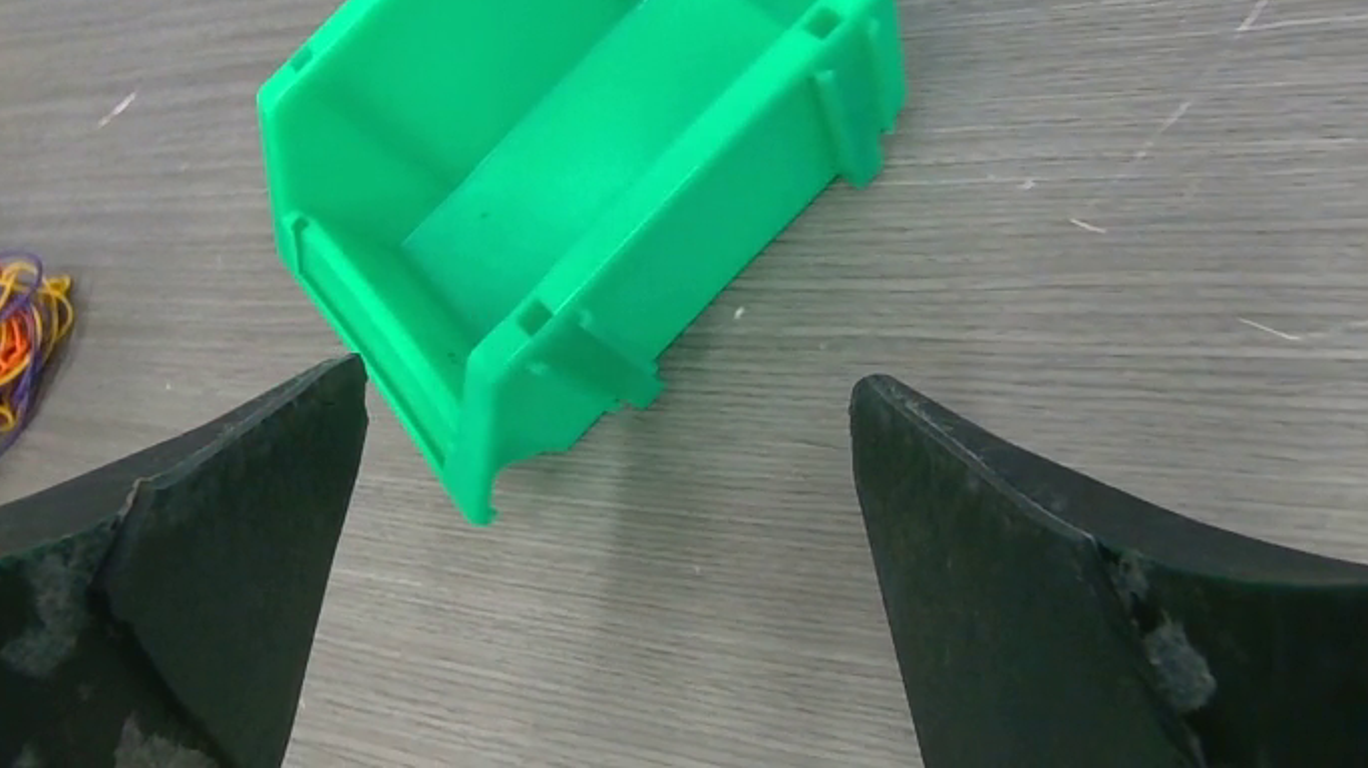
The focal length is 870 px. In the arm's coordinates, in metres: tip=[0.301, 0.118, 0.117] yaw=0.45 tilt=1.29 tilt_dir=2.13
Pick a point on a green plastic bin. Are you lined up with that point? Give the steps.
Green plastic bin: pixel (594, 85)
Where the gripper would land, going straight down: (748, 485)
Error right in the picture ~ -0.044 m
Error up in the picture ~ 0.138 m
Picture right, in the arm's axes = (cos(yaw), sin(yaw)) = (cos(0.45), sin(0.45)) = (0.900, 0.435)
Picture up, in the arm's axes = (-sin(yaw), cos(yaw)) = (-0.435, 0.900)
Move = error right * picture right + error up * picture up = -0.044 * (0.900, 0.435) + 0.138 * (-0.435, 0.900) = (-0.100, 0.105) m
New position = tip + move = (0.301, 0.118) + (-0.100, 0.105) = (0.201, 0.223) m
Length of the move = sqrt((-0.100)**2 + 0.105**2) = 0.145 m
Lined up (within 0.02 m)? 0.145 >= 0.02, so no
